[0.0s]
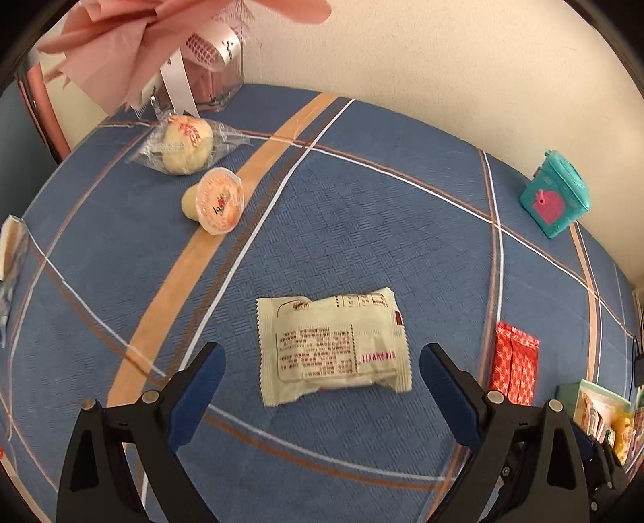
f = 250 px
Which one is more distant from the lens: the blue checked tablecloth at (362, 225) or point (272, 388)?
the blue checked tablecloth at (362, 225)
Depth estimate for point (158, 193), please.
~0.181 m
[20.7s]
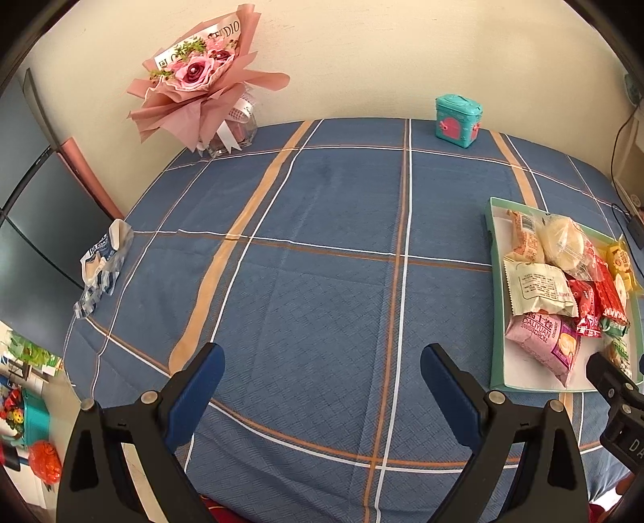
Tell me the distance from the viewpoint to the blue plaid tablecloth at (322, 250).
~0.293 m
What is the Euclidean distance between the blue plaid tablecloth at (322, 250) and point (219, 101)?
~0.341 m
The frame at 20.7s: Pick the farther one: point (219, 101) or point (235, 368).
point (219, 101)
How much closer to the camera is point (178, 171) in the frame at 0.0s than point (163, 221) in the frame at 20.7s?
0.233 m
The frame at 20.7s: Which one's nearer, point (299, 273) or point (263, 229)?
point (299, 273)
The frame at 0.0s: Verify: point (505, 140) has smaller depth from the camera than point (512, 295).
no
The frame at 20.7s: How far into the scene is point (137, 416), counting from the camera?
~0.052 m
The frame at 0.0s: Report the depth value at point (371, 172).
~0.206 m
